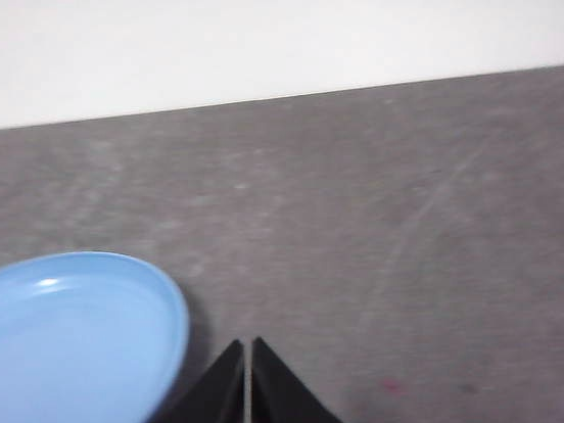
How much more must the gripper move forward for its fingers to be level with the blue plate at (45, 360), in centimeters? 14.4
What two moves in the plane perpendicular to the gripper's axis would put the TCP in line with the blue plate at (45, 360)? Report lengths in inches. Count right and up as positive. (-5.0, -4.1)
